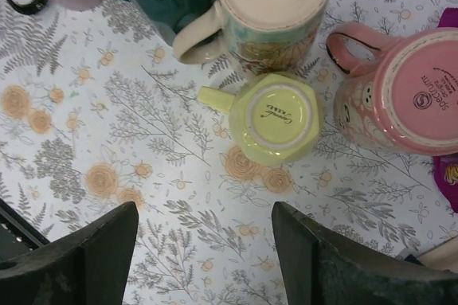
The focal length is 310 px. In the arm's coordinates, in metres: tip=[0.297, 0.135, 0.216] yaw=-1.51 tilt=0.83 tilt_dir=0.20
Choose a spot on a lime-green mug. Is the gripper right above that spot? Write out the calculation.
Lime-green mug: pixel (276, 112)
Going straight down, the gripper lands at: (232, 178)
Gap right in the image ≈ 0.041 m
Gap up in the image ≈ 0.057 m
Image right, in the arm's axes = (cos(yaw), sin(yaw)) = (cos(-1.51), sin(-1.51)) = (0.061, -0.998)
Image up, in the arm's axes = (-sin(yaw), cos(yaw)) = (0.998, 0.061)
Move = gap right * image right + gap up * image up = 0.041 * (0.061, -0.998) + 0.057 * (0.998, 0.061) = (0.059, -0.037) m
Goal = tip + move = (0.297, 0.135) + (0.059, -0.037) = (0.356, 0.098) m
Length of the move = sqrt(0.059^2 + (-0.037)^2) = 0.070 m
Lined up (within 0.02 m)? 0.070 >= 0.02, so no
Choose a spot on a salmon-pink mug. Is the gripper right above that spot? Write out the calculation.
Salmon-pink mug: pixel (397, 100)
Going straight down, the gripper lands at: (232, 178)
Gap right in the image ≈ 0.120 m
Gap up in the image ≈ 0.062 m
Image right, in the arm's axes = (cos(yaw), sin(yaw)) = (cos(-1.51), sin(-1.51)) = (0.061, -0.998)
Image up, in the arm's axes = (-sin(yaw), cos(yaw)) = (0.998, 0.061)
Move = gap right * image right + gap up * image up = 0.120 * (0.061, -0.998) + 0.062 * (0.998, 0.061) = (0.069, -0.116) m
Goal = tip + move = (0.297, 0.135) + (0.069, -0.116) = (0.366, 0.019) m
Length of the move = sqrt(0.069^2 + (-0.116)^2) = 0.135 m
Lined up (within 0.02 m)? 0.135 >= 0.02, so no
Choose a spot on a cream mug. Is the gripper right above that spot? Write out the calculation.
Cream mug: pixel (269, 15)
Going straight down, the gripper lands at: (232, 178)
Gap right in the image ≈ 0.034 m
Gap up in the image ≈ 0.114 m
Image right, in the arm's axes = (cos(yaw), sin(yaw)) = (cos(-1.51), sin(-1.51)) = (0.061, -0.998)
Image up, in the arm's axes = (-sin(yaw), cos(yaw)) = (0.998, 0.061)
Move = gap right * image right + gap up * image up = 0.034 * (0.061, -0.998) + 0.114 * (0.998, 0.061) = (0.116, -0.027) m
Goal = tip + move = (0.297, 0.135) + (0.116, -0.027) = (0.413, 0.108) m
Length of the move = sqrt(0.116^2 + (-0.027)^2) = 0.119 m
Lined up (within 0.02 m)? 0.119 >= 0.02, so no
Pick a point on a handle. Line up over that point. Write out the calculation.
Handle: pixel (211, 22)
Going straight down, the gripper lands at: (232, 178)
Gap right in the image ≈ -0.009 m
Gap up in the image ≈ 0.131 m
Image right, in the arm's axes = (cos(yaw), sin(yaw)) = (cos(-1.51), sin(-1.51)) = (0.061, -0.998)
Image up, in the arm's axes = (-sin(yaw), cos(yaw)) = (0.998, 0.061)
Move = gap right * image right + gap up * image up = -0.009 * (0.061, -0.998) + 0.131 * (0.998, 0.061) = (0.130, 0.017) m
Goal = tip + move = (0.297, 0.135) + (0.130, 0.017) = (0.427, 0.152) m
Length of the move = sqrt(0.130^2 + 0.017^2) = 0.131 m
Lined up before moving (within 0.02 m)? 0.131 >= 0.02, so no
